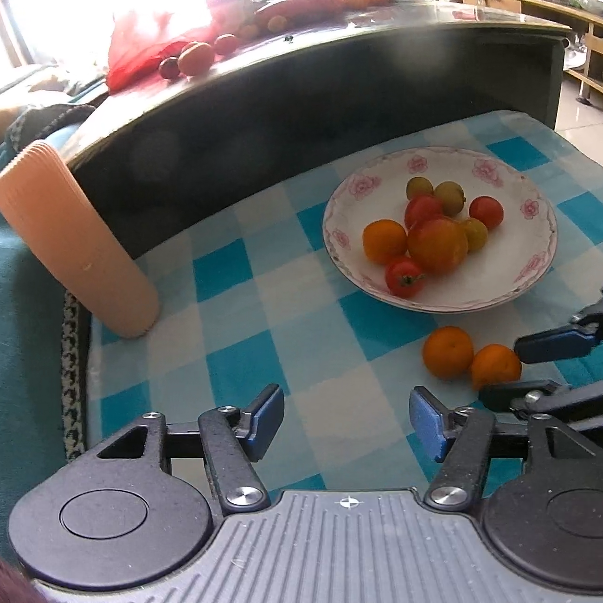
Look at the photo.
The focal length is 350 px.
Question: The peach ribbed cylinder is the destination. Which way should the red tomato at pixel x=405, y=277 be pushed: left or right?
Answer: left

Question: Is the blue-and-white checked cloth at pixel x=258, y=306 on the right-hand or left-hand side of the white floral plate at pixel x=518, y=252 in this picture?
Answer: left

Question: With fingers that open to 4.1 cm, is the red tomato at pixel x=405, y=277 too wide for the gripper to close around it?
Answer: nope

